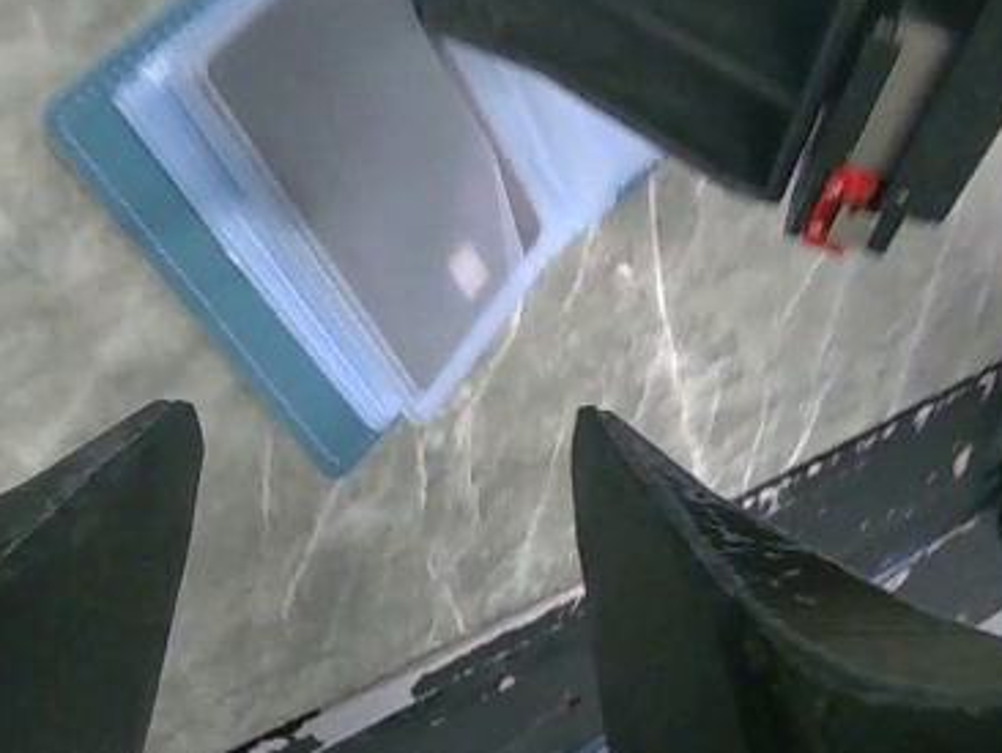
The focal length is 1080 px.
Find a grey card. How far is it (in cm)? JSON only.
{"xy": [362, 127], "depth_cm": 22.6}
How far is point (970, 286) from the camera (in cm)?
38.4
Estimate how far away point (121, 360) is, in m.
0.21
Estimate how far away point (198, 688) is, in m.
0.25
